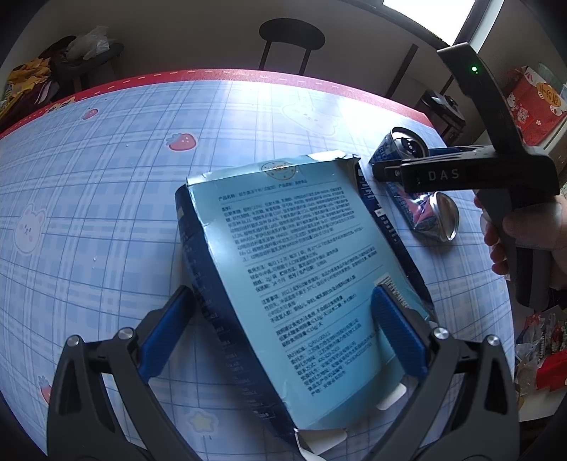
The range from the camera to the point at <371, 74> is 86 cm.
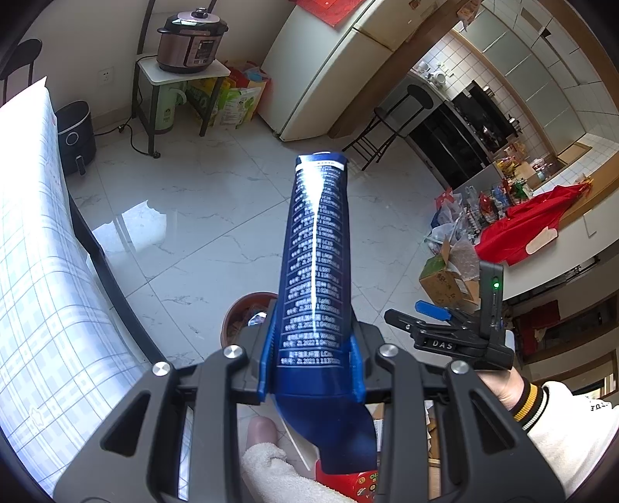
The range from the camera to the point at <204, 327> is 79 cm.
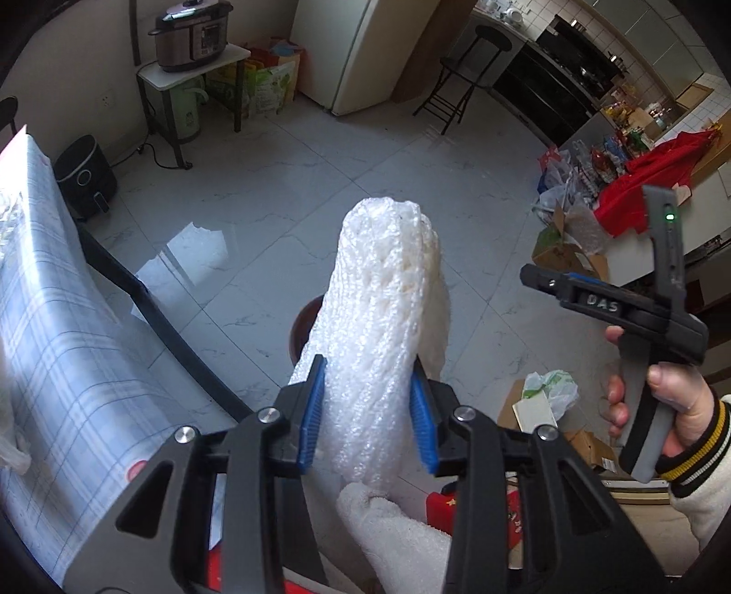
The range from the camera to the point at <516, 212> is 147 cm.
